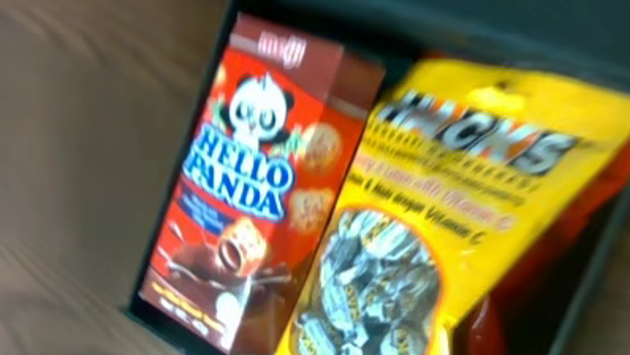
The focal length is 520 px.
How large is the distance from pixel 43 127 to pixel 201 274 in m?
0.267

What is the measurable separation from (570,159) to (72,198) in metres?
0.365

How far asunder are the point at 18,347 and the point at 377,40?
1.258 feet

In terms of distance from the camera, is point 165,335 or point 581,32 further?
point 165,335

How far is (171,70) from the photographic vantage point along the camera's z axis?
1.228 ft

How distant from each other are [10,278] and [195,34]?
0.255 m

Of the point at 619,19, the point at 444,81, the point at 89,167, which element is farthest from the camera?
the point at 89,167

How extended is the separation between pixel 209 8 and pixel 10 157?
0.221 meters

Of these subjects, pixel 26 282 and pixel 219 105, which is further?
pixel 26 282

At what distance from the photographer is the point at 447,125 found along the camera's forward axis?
0.205 m

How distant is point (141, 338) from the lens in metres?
0.371

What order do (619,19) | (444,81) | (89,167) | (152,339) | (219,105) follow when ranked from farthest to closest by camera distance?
1. (89,167)
2. (152,339)
3. (219,105)
4. (444,81)
5. (619,19)

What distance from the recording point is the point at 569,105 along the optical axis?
0.180 meters

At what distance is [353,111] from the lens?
0.227m

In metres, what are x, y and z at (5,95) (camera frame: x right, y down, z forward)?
(-0.251, -0.065, 0.460)

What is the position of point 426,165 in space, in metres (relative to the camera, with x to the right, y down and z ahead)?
(0.045, -0.005, 0.201)

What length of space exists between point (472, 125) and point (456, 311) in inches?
2.85

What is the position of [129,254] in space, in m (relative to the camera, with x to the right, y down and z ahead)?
(-0.130, 0.055, 0.381)

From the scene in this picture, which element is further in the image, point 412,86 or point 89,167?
point 89,167

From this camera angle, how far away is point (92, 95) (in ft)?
1.348

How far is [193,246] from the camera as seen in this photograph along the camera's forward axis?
242 millimetres

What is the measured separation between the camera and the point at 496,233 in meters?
0.177

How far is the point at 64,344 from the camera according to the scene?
0.408 metres
